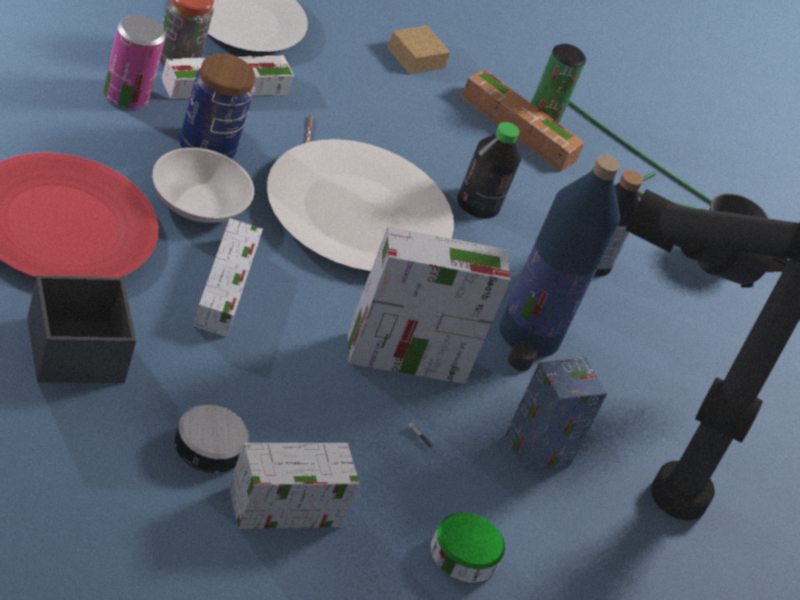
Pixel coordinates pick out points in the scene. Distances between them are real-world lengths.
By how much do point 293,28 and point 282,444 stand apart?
914mm

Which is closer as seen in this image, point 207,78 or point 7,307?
point 7,307

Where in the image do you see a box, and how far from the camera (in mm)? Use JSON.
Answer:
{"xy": [555, 413], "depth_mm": 2480}

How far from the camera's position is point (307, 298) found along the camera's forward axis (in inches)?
104.99

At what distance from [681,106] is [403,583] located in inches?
45.79

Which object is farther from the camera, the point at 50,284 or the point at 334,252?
the point at 334,252

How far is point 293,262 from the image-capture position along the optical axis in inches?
106.67

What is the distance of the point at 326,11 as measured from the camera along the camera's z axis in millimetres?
3143

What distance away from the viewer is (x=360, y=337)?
2.568 meters

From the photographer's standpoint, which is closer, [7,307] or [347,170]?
[7,307]

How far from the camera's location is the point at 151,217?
105.18 inches

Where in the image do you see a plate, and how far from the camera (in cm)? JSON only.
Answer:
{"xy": [72, 217], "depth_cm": 264.6}

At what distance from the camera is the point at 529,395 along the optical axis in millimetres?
2524

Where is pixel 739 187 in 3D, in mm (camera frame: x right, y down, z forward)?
(523, -173, 3115)

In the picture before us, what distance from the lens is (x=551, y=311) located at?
2.651m

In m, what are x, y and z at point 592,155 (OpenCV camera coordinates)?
(0.292, -0.219, 3.068)

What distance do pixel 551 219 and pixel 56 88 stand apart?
0.743 m

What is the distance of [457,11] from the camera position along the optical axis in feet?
10.641

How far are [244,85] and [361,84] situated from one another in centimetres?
34.7
